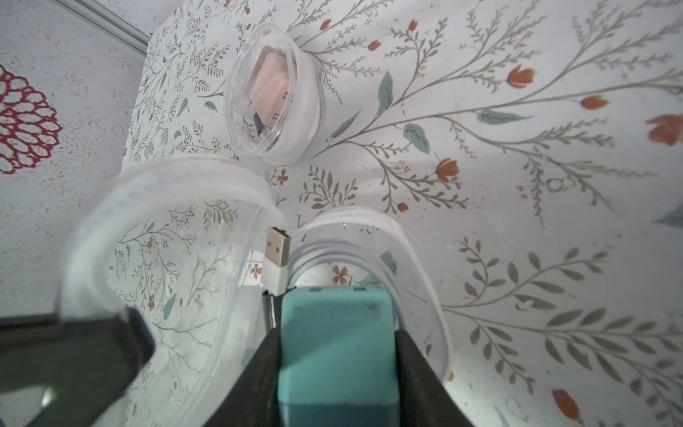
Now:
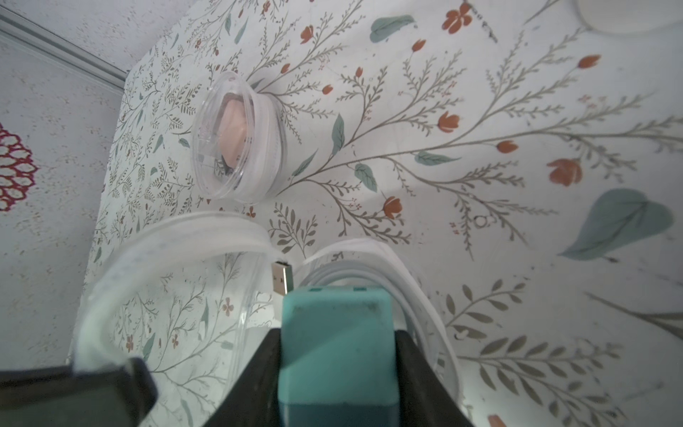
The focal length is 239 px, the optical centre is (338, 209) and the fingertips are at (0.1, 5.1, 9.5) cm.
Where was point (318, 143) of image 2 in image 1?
[362, 102]
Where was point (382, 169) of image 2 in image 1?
[437, 130]
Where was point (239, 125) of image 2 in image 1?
[279, 80]
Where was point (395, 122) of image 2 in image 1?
[454, 78]
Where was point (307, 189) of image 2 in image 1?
[347, 151]
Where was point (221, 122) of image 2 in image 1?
[257, 77]
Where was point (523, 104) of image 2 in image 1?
[618, 54]
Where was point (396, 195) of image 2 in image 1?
[453, 157]
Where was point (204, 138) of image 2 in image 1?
[238, 95]
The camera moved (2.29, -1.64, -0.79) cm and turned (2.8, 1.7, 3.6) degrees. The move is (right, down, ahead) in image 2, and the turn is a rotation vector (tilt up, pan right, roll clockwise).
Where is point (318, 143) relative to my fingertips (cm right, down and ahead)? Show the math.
Match in image 1: (362, 102)
Lens distortion: small
Without the rotation = (362, 102) rotated by (-2.8, -1.7, -3.6) degrees = (348, 115)
Shift in x = 348 − 318 = 30 px
Pixels from centre = 348 − 338 = 10 px
Depth = (focal length × move right − pixels from centre × move ahead) ÷ shift = (239 × 2.29 − 10 × (-0.79)) ÷ 30 = (547.31 − (-7.9)) ÷ 30 = 555.21 ÷ 30 = 18.5 cm
Right of the camera ≈ -1.5 cm
Down from the camera ≈ -4.8 cm
From the fingertips = (right, down, depth) − fingertips = (-1.5, -4.8, 18.5) − (0.1, 5.1, 9.5) = (-1.6, -9.9, 9.0) cm
Between the fingers? no
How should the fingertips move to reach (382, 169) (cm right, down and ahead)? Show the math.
Match in image 1: (437, 130)
Lens distortion: small
Without the rotation = (437, 130) rotated by (-2.8, -1.7, -3.6) degrees = (423, 138)
Shift in x = 423 − 382 = 41 px
Pixels from centre = 423 − 338 = 85 px
Depth = (focal length × move right − pixels from centre × move ahead) ÷ shift = (239 × 2.29 − 85 × (-0.79)) ÷ 41 = (547.31 − (-67.15)) ÷ 41 = 614.46 ÷ 41 = 15.0 cm
Right of the camera ≈ 2.8 cm
Down from the camera ≈ -2.3 cm
From the fingertips = (right, down, depth) − fingertips = (2.8, -2.3, 15.0) − (0.1, 5.1, 9.5) = (2.7, -7.4, 5.5) cm
Between the fingers? no
